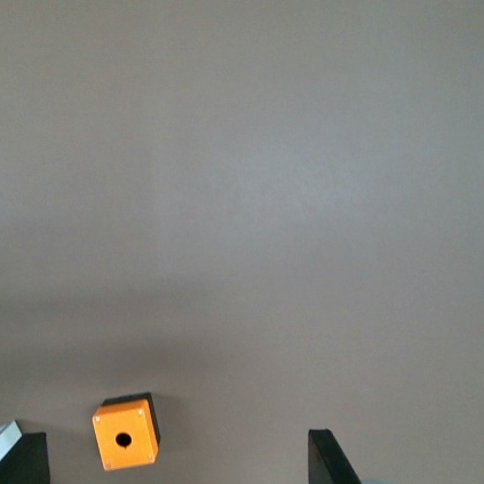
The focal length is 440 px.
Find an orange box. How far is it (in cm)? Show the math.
Position in the image: (125, 422)
Opposite edges: (119, 397), (133, 466)
Size in pixels = √((133 − 119)² + (466 − 397)²) = 70 px
Real size ≈ 9.7 cm
Depth = focal length × real size / size in pixels = 440 × 9.7 / 70 = 61.0 cm
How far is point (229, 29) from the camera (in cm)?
58.3
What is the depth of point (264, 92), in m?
0.591
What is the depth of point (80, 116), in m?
0.606
